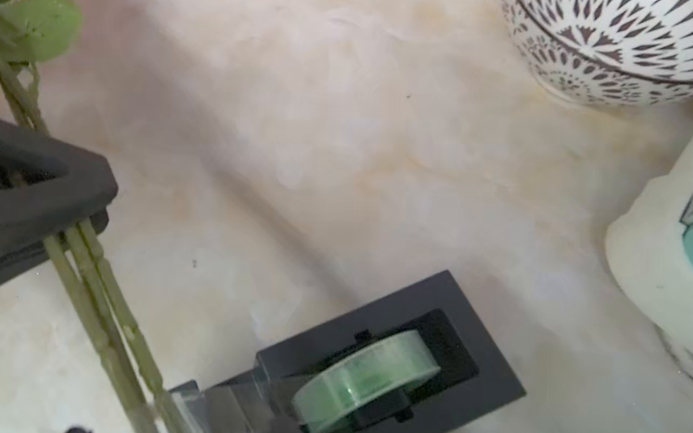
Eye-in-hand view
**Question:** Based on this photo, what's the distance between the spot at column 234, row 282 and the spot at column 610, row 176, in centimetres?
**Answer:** Approximately 19.6 centimetres.

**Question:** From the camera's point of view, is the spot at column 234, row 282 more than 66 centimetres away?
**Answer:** No.

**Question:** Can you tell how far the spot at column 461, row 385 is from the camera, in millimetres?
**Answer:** Approximately 207 millimetres.

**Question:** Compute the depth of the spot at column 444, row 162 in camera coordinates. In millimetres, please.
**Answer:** Approximately 313 millimetres.

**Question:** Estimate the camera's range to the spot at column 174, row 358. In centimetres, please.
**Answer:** Approximately 24.4 centimetres.

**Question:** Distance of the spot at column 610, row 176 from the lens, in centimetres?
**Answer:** Approximately 32.6 centimetres.

